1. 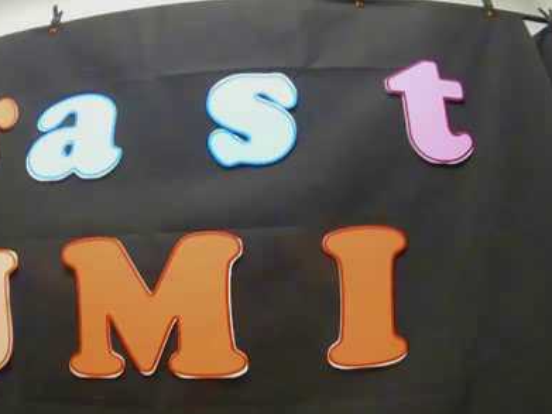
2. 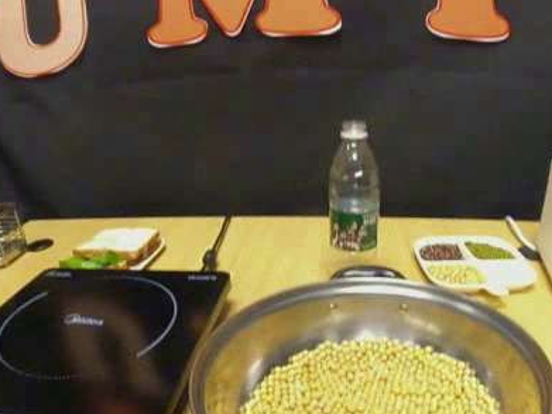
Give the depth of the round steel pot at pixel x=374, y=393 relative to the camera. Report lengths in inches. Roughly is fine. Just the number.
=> 12
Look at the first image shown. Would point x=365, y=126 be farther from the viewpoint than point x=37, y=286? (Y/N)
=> Y
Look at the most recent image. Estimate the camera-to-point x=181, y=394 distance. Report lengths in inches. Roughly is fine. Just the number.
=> 13
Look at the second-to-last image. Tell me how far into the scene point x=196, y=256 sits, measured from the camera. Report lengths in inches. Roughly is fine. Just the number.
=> 32
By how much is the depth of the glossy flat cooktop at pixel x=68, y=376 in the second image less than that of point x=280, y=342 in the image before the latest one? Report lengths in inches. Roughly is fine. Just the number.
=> 19
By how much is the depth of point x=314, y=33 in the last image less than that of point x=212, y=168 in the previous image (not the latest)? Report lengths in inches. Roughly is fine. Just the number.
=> 5
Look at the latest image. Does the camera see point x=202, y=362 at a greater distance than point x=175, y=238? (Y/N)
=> N
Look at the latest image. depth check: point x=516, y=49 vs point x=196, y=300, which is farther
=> point x=516, y=49
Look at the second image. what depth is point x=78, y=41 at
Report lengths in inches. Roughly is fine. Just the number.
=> 30
